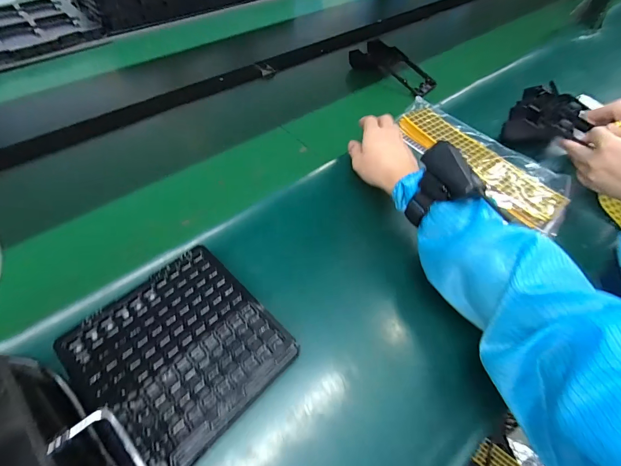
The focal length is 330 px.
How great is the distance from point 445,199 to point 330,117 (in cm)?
34.6

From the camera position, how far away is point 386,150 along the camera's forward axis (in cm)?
41.2

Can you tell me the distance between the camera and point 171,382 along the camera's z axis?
0.956ft

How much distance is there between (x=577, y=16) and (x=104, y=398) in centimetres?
122.7

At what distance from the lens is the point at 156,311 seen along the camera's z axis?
12.94 inches

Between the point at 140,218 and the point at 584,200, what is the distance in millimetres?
633

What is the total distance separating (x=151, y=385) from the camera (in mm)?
290

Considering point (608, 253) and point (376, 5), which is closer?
point (608, 253)

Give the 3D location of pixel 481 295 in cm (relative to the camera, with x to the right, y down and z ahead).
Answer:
(15.9, 5.9, 30.8)

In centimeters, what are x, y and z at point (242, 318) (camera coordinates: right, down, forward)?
(-6.8, 8.5, 32.8)

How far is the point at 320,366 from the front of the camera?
1.213ft

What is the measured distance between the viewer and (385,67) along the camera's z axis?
0.68 meters

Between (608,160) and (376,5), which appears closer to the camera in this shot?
(608,160)

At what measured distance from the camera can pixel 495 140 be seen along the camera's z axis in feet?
1.85

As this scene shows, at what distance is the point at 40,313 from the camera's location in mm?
366

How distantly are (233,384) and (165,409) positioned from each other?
57mm

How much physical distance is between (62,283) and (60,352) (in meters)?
0.12

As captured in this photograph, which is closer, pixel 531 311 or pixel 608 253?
pixel 531 311

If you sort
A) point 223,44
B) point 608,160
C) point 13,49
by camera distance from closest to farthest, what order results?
1. point 608,160
2. point 13,49
3. point 223,44

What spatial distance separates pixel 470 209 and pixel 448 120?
0.31 m

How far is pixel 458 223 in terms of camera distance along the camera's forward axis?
0.32 m

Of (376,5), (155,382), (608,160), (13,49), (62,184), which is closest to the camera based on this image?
(155,382)

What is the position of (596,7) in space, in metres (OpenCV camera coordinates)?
(0.692, -0.547, 0.799)
